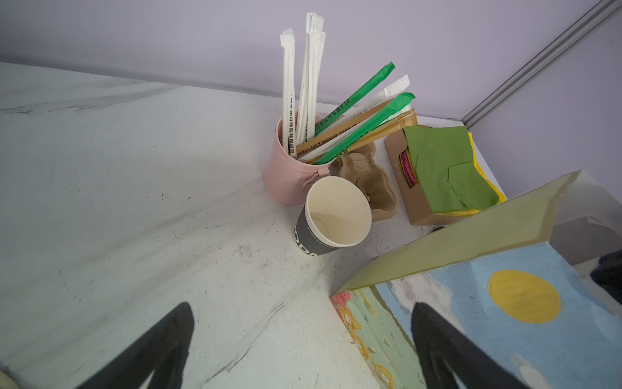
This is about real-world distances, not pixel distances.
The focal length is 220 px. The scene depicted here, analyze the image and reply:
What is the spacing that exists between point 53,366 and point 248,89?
0.483 m

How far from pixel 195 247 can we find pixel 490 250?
0.317 m

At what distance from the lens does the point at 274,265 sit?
32.6cm

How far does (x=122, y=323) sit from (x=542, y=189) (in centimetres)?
41.8

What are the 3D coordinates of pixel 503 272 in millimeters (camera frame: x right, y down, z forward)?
(116, 45, 128)

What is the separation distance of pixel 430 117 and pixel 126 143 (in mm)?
784

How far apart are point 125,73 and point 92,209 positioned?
27.2 centimetres

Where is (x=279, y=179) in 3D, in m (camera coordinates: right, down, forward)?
(-0.038, -0.017, 0.328)

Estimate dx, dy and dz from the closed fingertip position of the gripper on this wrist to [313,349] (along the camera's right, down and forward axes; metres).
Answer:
(0.011, 0.147, 0.199)

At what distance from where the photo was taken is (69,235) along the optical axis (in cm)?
26.6

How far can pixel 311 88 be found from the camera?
29.1 centimetres

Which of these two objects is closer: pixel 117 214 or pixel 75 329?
pixel 75 329

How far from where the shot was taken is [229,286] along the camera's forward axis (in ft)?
0.969

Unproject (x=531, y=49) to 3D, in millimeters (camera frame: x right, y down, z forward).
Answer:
(565, -330, 544)

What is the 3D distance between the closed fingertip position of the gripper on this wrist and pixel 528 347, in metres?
0.140

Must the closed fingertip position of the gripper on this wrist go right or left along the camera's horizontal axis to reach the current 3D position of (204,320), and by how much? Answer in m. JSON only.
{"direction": "left", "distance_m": 0.124}

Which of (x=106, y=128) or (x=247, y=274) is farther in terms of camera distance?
(x=106, y=128)

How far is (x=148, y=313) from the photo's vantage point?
0.257 m

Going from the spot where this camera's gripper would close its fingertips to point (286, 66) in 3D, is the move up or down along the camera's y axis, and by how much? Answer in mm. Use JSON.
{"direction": "up", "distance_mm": 191}

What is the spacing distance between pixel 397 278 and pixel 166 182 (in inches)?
13.04

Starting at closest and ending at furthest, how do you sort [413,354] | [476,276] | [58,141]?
1. [476,276]
2. [413,354]
3. [58,141]

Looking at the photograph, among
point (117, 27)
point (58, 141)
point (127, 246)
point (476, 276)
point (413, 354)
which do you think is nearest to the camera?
point (476, 276)

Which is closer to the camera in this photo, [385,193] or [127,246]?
[127,246]

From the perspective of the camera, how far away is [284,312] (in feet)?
0.991

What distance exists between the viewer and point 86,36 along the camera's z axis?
14.01 inches

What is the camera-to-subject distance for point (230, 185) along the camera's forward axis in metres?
0.359

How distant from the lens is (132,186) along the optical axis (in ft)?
1.027
